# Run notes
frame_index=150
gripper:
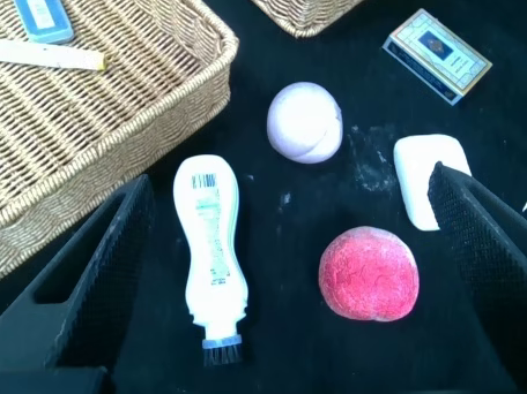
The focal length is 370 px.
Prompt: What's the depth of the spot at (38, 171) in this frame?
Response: Approximately 28.7 cm.

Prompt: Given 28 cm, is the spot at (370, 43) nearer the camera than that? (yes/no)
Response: No.

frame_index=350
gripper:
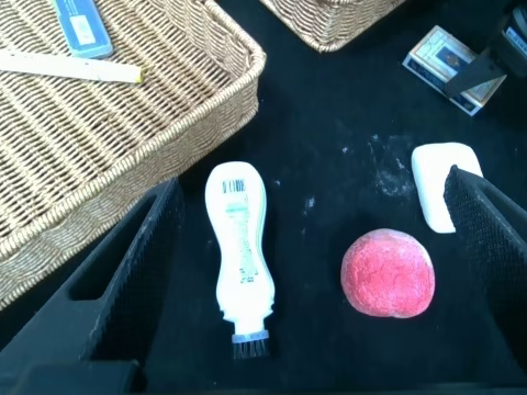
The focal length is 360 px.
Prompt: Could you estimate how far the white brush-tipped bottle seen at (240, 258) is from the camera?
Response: Approximately 26.1 cm.

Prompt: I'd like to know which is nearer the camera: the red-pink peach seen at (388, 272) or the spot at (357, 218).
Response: The red-pink peach seen at (388, 272).

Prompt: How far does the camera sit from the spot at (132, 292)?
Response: Approximately 8.5 cm.

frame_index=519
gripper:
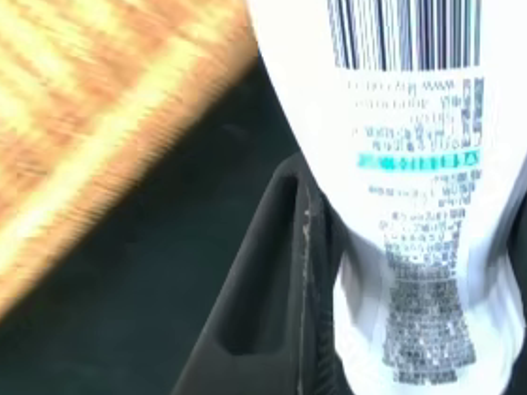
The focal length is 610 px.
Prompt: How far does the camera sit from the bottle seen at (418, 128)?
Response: Approximately 8.6 cm.

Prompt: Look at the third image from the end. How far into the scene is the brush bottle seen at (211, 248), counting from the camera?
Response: Approximately 25.8 cm.

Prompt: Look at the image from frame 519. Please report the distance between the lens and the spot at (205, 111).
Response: Approximately 24.3 cm.

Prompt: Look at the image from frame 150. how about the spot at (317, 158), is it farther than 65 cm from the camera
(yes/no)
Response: No.

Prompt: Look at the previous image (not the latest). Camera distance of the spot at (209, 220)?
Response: Approximately 30.7 cm.

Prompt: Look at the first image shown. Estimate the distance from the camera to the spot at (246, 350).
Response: Approximately 27.1 cm.

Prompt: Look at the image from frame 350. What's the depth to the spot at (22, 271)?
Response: Approximately 25.4 cm.

